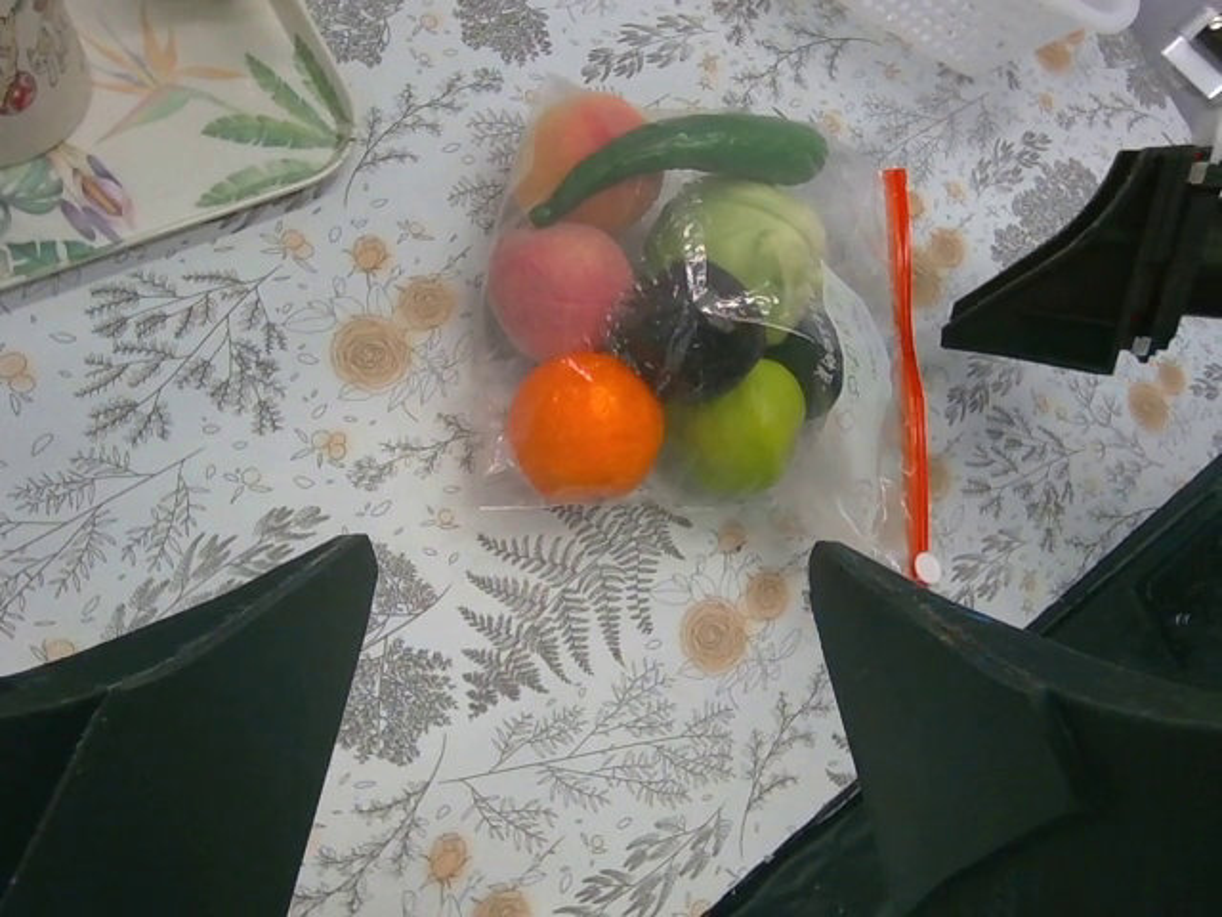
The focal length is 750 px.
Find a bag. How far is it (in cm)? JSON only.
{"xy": [694, 342], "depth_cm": 34.0}
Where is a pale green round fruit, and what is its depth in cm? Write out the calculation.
Position in the image: (732, 440)
Opposite edges: (672, 471), (804, 403)
Span in pixels = sqrt((804 - 672)**2 + (471 - 403)**2) = 148 px
Physical span ~ 7.3 cm
Distance from the camera = focal length * physical span / span in pixels = 750 * 7.3 / 148 = 37.0 cm
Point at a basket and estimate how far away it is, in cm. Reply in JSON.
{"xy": [974, 37], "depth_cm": 51.8}
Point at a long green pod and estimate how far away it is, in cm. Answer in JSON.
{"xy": [757, 148], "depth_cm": 36.8}
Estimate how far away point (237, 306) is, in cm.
37.0
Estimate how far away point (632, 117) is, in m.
0.37
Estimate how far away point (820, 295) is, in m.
0.37
